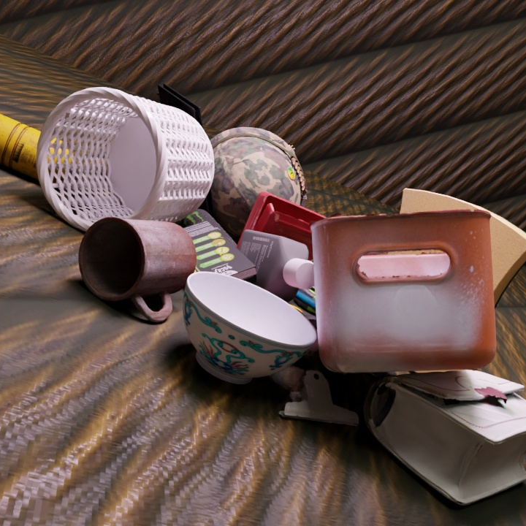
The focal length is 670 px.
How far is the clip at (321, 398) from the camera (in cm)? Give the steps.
Edges: (280, 411), (359, 421)
Physical span ≈ 8.2 cm
Span in the image = sqrt((359 - 280)^2 + (421 - 411)^2) = 80 px
Distance from the camera = focal length * physical span / span in the image = 670 * 8.2 / 80 = 68.7 cm
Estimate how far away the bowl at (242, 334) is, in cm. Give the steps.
Edges: (185, 328), (315, 329)
Physical span ≈ 13.4 cm
Span in the image = sqrt((315 - 185)^2 + (329 - 328)^2) = 130 px
Distance from the camera = focal length * physical span / span in the image = 670 * 13.4 / 130 = 69.1 cm
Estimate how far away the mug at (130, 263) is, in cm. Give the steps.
Edges: (78, 265), (196, 265)
Physical span ≈ 13.2 cm
Span in the image = 196 - 78 = 118 px
Distance from the camera = focal length * physical span / span in the image = 670 * 13.2 / 118 = 74.9 cm
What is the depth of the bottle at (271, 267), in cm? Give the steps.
Edges: (242, 232), (309, 258)
Physical span ≈ 9.6 cm
Span in the image = sqrt((309 - 242)^2 + (258 - 232)^2) = 72 px
Distance from the camera = focal length * physical span / span in the image = 670 * 9.6 / 72 = 89.3 cm
